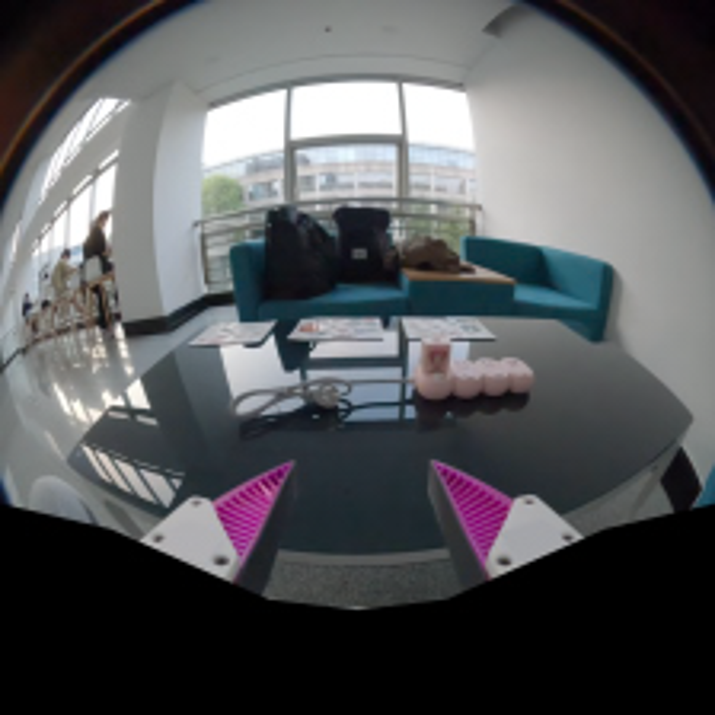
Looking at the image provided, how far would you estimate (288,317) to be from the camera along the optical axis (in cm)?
105.8

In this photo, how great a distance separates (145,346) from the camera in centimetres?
200.7

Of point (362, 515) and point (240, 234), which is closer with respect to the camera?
point (362, 515)

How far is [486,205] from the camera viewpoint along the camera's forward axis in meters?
2.363

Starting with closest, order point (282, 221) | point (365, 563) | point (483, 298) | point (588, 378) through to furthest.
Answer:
point (365, 563), point (588, 378), point (282, 221), point (483, 298)

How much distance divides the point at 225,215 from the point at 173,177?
870 mm

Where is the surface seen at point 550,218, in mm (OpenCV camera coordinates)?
(1335, -957, 1400)

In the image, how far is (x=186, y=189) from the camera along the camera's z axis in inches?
89.93

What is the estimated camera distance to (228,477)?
0.255m

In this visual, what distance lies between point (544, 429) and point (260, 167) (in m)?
3.530

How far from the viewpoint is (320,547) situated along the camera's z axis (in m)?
0.188

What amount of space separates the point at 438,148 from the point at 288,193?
1.803 meters

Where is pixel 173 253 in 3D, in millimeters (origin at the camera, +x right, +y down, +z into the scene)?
(-1946, -1087, 2325)

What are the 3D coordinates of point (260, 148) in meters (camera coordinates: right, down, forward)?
(-1.162, -2.469, 2.455)

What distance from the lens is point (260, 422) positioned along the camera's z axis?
0.343m

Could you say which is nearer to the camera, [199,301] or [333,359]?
[333,359]

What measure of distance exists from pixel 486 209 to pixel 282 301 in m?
2.483

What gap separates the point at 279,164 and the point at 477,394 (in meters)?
3.334

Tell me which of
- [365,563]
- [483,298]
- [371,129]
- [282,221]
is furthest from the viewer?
[371,129]

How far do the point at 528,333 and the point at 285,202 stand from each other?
3010mm

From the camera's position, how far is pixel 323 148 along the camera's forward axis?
250.1 centimetres

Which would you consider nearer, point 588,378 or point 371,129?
point 588,378

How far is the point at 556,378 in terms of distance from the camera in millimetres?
410
